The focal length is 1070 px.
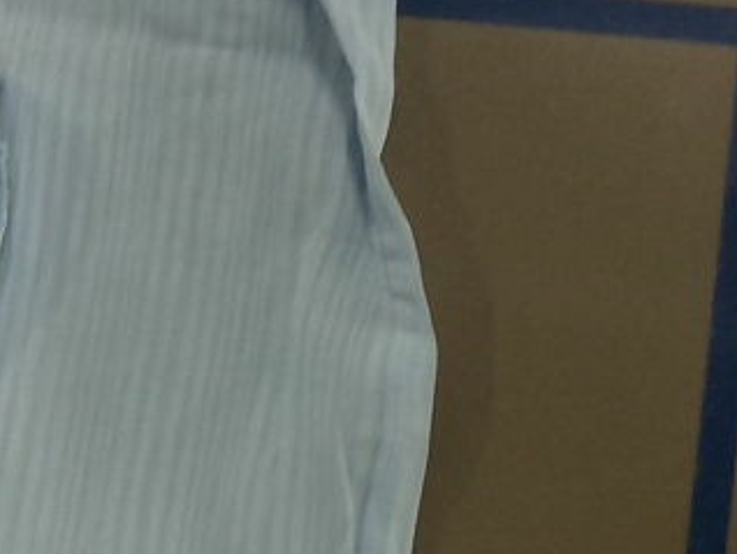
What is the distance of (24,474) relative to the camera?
0.274 meters

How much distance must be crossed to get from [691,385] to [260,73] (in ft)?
0.445

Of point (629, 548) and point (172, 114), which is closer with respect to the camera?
point (629, 548)

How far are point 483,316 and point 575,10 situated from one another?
8.2 cm

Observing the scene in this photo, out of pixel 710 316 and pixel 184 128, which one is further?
pixel 184 128

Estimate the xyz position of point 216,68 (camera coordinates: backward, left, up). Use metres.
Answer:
(-0.286, 0.039, 0.054)

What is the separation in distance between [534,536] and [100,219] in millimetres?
137

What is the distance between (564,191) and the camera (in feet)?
0.891

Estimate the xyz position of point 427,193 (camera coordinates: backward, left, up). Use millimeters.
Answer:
(-276, -15, 21)

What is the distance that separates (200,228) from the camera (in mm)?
280

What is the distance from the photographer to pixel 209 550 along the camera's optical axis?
26.6 cm

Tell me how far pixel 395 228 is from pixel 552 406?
0.194ft

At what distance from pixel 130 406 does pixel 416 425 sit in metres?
0.073

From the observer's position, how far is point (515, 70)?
0.278 m

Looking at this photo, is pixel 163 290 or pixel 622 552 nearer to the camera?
pixel 622 552

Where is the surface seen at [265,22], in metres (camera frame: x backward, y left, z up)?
(-0.285, 0.026, 0.065)

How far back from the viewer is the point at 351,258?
0.271 metres

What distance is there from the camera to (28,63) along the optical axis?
0.292m

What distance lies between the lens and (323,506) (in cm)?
26.4

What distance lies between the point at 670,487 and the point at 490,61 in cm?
11.7

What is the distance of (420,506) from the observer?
0.867ft
